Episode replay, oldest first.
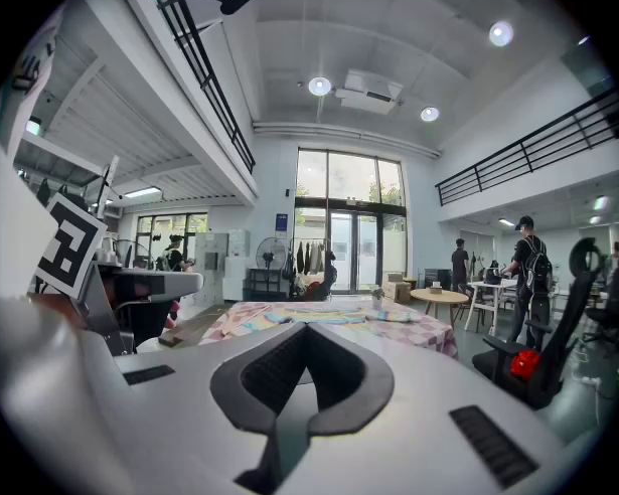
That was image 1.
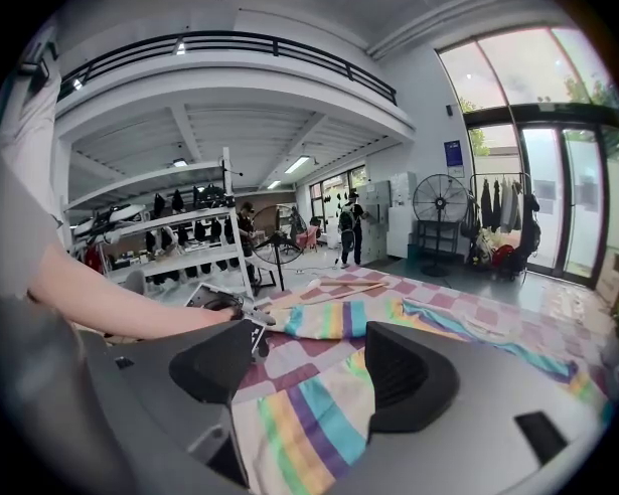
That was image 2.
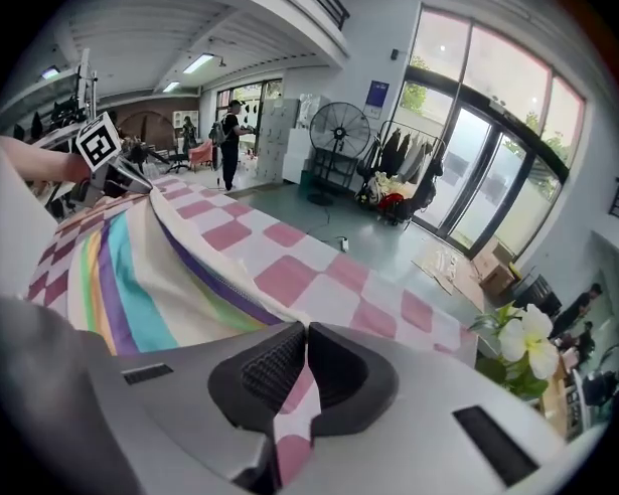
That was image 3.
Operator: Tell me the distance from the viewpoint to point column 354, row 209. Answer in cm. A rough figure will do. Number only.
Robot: 240
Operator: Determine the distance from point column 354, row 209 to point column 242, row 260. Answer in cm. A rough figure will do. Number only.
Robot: 242
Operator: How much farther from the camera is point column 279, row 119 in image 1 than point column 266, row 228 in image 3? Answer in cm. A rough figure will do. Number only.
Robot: 349
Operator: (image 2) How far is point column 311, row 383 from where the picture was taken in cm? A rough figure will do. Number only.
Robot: 20
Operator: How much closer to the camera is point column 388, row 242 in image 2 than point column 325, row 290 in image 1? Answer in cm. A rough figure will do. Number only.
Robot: 64
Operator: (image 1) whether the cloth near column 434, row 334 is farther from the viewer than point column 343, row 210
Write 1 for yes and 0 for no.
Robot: 0
